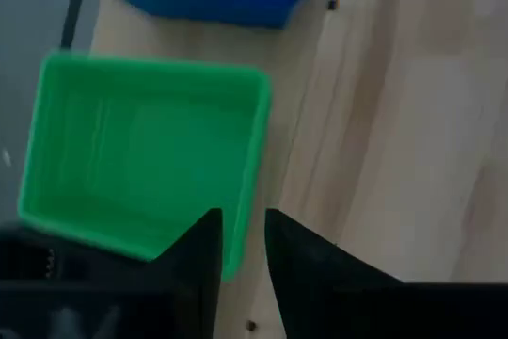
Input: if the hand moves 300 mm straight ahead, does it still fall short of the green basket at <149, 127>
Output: No.
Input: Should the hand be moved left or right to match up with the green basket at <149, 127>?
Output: With the gripper as reference, the green basket at <149, 127> sits to the left.
